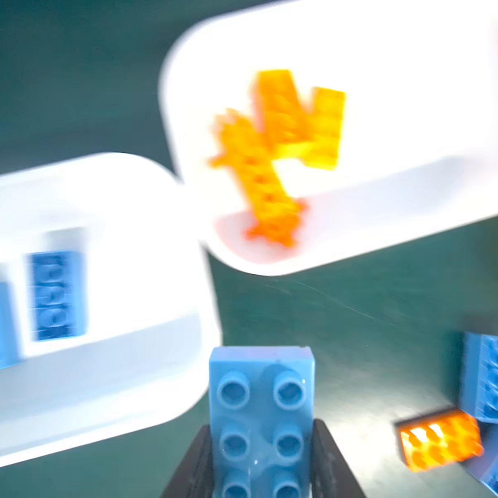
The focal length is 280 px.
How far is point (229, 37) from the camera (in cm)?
19.7
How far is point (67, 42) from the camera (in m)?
0.243
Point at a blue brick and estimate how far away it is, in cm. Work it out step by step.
Pixel: (260, 379)
Edges: (210, 422), (312, 422)
Size in pixels = 312 - 210 = 102 px
True size ~ 3.0 cm
Depth = focal length * true size / size in pixels = 280 * 3.0 / 102 = 8.2 cm
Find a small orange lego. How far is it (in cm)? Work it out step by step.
Pixel: (440, 440)
Edges: (403, 450), (479, 430)
Size in pixels = sqrt((479 - 403)**2 + (450 - 430)**2) = 79 px
True size ~ 6.7 cm
Depth = focal length * true size / size in pixels = 280 * 6.7 / 79 = 23.7 cm
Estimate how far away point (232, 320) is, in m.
0.240
